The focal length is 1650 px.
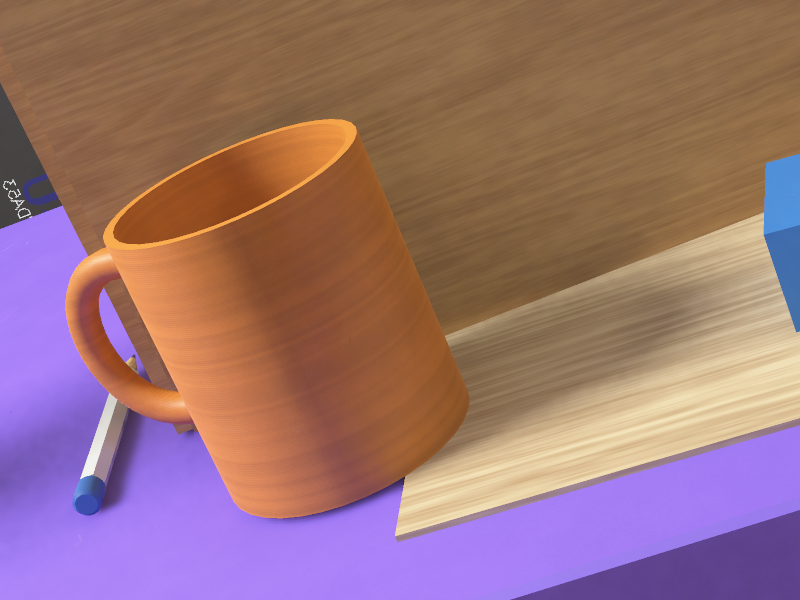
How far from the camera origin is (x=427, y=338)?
459 mm

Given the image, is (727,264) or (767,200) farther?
(727,264)

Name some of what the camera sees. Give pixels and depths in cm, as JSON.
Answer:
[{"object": "pencil", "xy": [102, 454], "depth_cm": 53.5}]

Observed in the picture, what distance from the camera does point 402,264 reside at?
454mm

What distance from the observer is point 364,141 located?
1.653 ft

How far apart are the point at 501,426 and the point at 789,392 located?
83mm

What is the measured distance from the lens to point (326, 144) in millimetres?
477

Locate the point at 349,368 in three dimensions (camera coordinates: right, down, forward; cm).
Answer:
(-1.3, 1.8, 43.9)

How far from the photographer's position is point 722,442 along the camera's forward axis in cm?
40.5

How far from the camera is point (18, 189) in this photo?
110.6cm

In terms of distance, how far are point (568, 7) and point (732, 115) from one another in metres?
0.06

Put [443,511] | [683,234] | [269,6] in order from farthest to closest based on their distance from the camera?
[683,234] > [269,6] > [443,511]

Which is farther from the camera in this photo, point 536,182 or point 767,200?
point 536,182

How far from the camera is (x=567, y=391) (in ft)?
1.51

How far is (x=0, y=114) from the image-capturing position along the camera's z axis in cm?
108.6

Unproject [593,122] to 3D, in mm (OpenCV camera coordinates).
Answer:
(59, -54, 505)

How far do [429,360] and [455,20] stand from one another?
10.6 cm

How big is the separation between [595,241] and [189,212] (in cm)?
12.8
